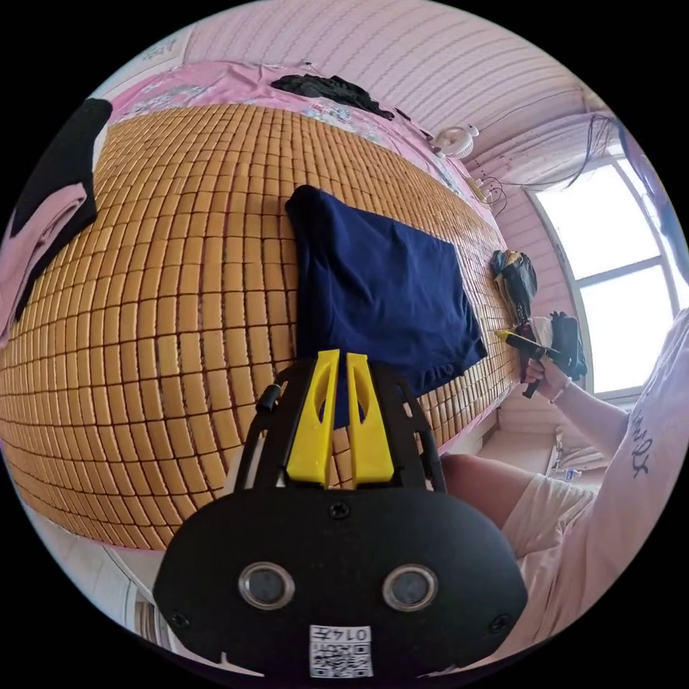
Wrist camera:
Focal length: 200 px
<question>Depth-wise, how much farther is the surface at x=361, y=315 than the surface at x=186, y=431?</question>
<answer>13.2cm</answer>
<question>Depth-wise, how much farther is the surface at x=491, y=293 than the surface at x=245, y=268?</question>
<answer>47.8cm</answer>
<question>Depth-wise, how much farther is the surface at x=502, y=283 than the surface at x=198, y=499?</question>
<answer>59.2cm</answer>
<question>How distant is the surface at x=186, y=431 from the surface at x=198, y=499?</question>
<answer>9.4cm</answer>
<question>Let me know the depth of the surface at x=426, y=319.</question>
<answer>41.3cm</answer>
<question>how far apart the surface at x=502, y=283 and the surface at x=245, y=268</question>
<answer>104.4cm</answer>
